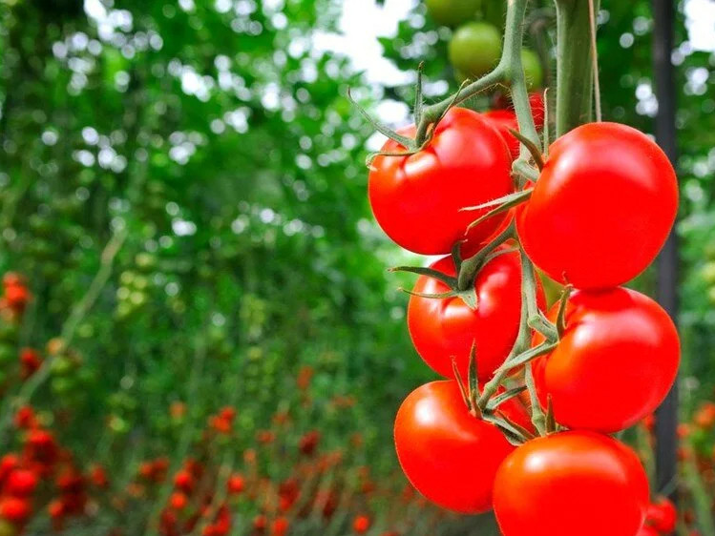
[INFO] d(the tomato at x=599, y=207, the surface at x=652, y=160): 1.3 inches
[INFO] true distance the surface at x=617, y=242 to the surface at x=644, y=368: 2.1 inches
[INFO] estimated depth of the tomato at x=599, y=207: 14.4 inches
